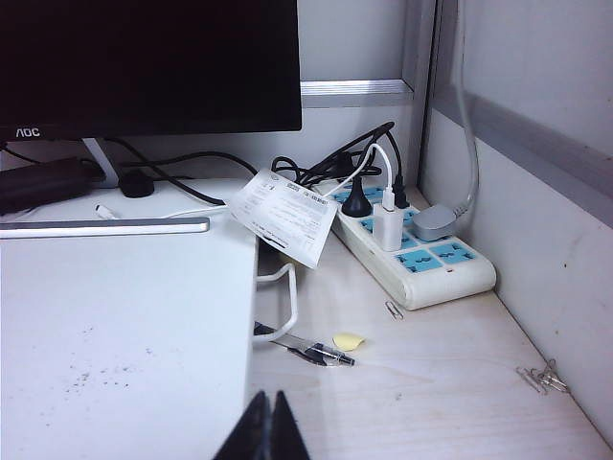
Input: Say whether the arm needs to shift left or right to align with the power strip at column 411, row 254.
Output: Right
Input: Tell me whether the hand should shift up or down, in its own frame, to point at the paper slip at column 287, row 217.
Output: Down
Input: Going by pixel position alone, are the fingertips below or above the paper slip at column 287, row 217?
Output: Below
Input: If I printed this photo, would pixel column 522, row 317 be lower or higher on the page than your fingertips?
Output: Higher
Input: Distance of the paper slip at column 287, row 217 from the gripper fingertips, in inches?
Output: 14.4 in
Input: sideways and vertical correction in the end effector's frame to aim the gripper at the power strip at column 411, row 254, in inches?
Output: 4.0 in right / 6.7 in down
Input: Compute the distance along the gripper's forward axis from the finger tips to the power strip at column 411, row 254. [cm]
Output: 29.9 cm
